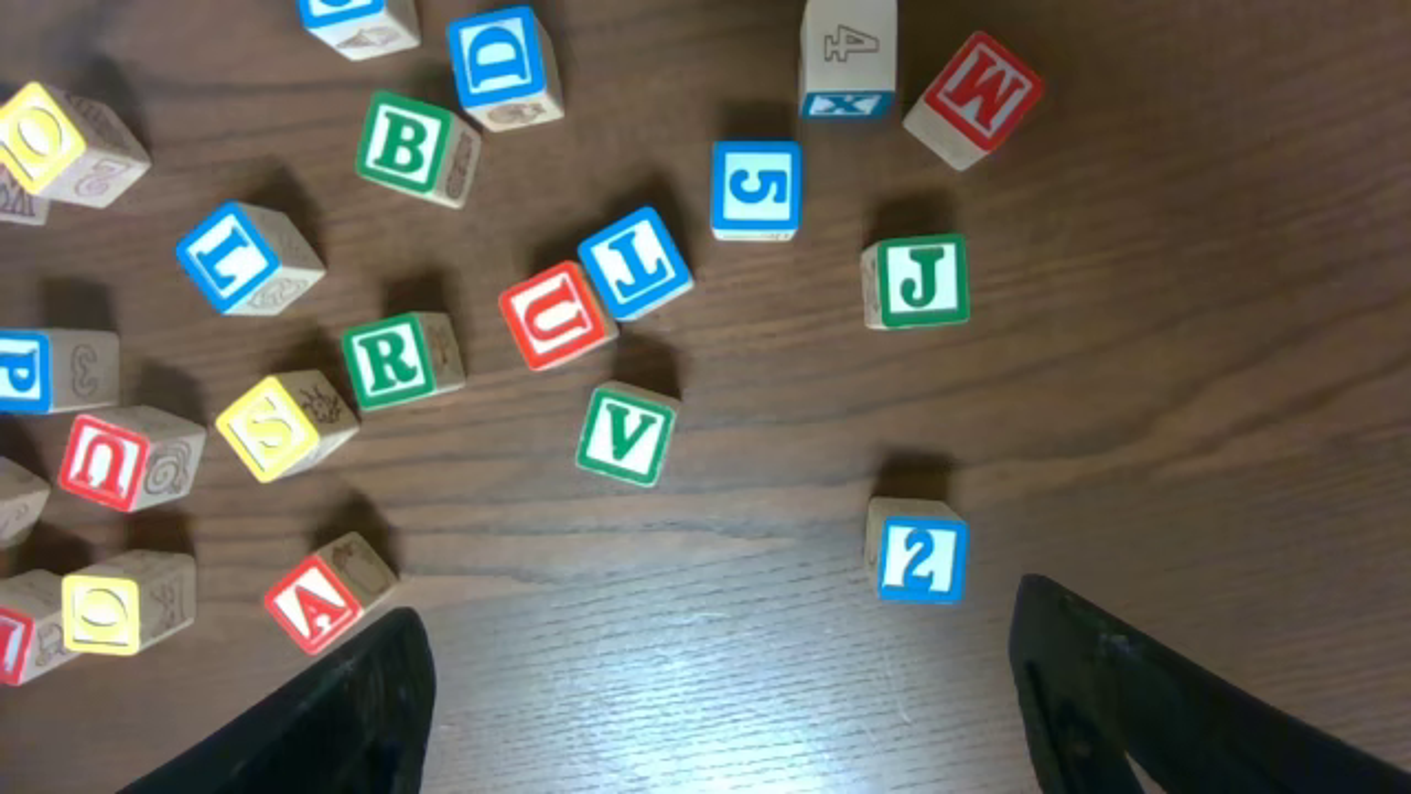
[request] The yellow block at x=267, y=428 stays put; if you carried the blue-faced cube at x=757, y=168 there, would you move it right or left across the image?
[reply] left
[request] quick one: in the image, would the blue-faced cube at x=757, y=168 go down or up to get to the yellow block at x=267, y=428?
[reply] down
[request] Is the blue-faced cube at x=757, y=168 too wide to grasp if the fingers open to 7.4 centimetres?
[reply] no
